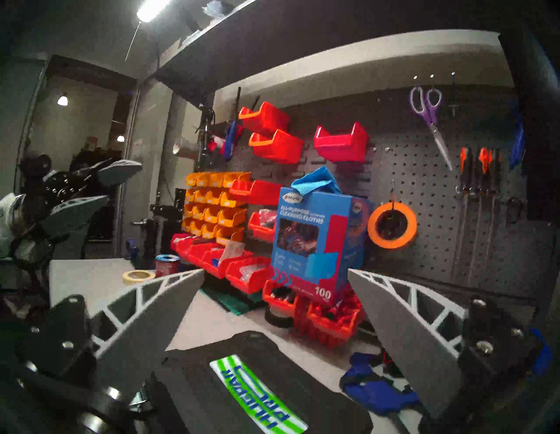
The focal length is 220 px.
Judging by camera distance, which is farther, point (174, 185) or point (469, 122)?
point (174, 185)

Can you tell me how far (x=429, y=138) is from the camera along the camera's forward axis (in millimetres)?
490

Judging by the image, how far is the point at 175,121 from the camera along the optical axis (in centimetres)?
156.6

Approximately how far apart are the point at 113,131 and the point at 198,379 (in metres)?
3.76

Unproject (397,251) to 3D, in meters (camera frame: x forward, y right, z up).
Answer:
(0.528, 0.313, -0.095)

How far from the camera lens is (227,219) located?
0.89 meters

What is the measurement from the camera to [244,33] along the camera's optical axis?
24.42 inches

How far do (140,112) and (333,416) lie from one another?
2441 millimetres

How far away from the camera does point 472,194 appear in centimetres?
41.5

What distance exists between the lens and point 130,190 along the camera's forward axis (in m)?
1.81

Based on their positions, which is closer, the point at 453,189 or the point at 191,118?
the point at 453,189

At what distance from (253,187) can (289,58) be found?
51.9cm

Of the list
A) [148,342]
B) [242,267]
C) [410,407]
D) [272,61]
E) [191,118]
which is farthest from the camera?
[191,118]

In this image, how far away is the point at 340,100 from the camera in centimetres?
64.6

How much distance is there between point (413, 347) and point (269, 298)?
512 mm

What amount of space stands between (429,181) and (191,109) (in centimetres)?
156.5

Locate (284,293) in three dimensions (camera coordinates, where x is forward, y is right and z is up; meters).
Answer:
(0.547, 0.021, -0.203)

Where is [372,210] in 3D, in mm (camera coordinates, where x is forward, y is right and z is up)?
(558, 259, 12)

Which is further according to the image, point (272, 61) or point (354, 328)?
point (272, 61)

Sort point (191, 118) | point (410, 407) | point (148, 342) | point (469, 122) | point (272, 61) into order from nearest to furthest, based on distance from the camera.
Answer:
point (148, 342)
point (410, 407)
point (469, 122)
point (272, 61)
point (191, 118)

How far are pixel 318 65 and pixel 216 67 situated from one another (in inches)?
17.03

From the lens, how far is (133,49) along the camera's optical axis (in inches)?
76.95

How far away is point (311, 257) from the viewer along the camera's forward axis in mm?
465
